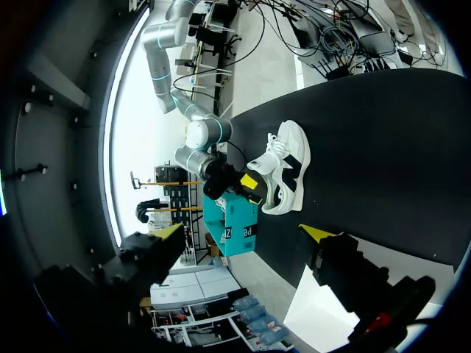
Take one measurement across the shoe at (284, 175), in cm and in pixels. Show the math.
Physical span ≈ 25.2 cm
Endpoints: (270, 133), (296, 210)
Span in the image = sqrt((296 - 270)^2 + (210 - 133)^2) = 81 px
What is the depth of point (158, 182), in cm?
251.1
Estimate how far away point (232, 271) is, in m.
2.909
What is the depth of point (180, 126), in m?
3.111
